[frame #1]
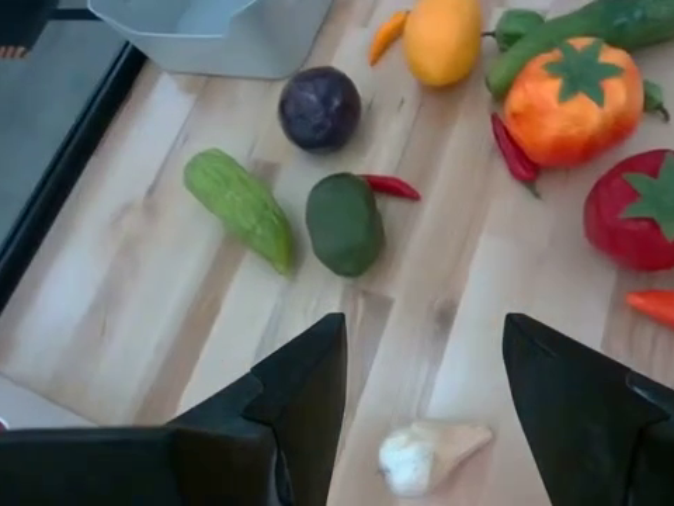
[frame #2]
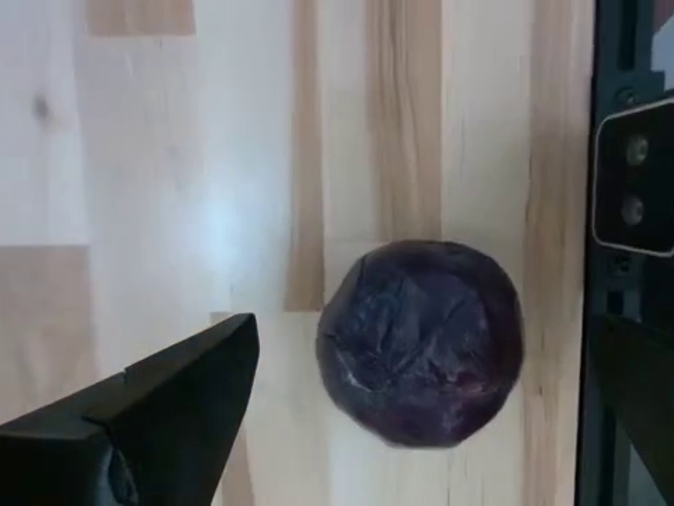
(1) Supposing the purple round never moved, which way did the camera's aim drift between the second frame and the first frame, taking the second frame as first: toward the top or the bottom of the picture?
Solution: the bottom
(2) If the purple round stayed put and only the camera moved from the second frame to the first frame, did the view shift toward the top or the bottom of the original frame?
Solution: the bottom
